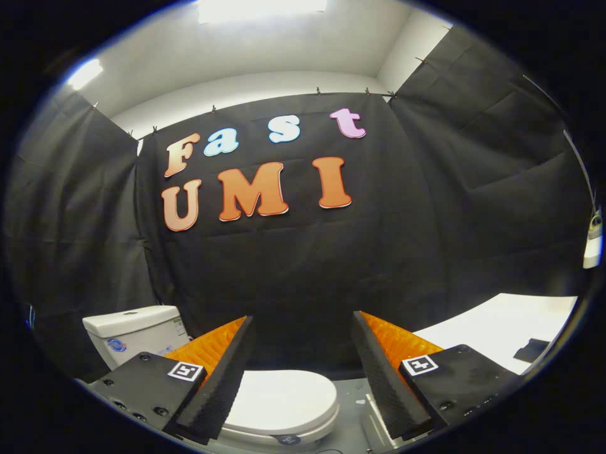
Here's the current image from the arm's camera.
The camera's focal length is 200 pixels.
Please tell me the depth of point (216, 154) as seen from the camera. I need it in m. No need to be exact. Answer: approx. 1.23 m
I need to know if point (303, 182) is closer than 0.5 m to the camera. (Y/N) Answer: N
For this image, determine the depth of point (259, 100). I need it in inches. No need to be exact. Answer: approx. 50 in
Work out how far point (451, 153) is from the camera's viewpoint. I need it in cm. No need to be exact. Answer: approx. 87 cm
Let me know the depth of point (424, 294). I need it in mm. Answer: approx. 1007 mm
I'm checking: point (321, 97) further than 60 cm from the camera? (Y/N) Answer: Y
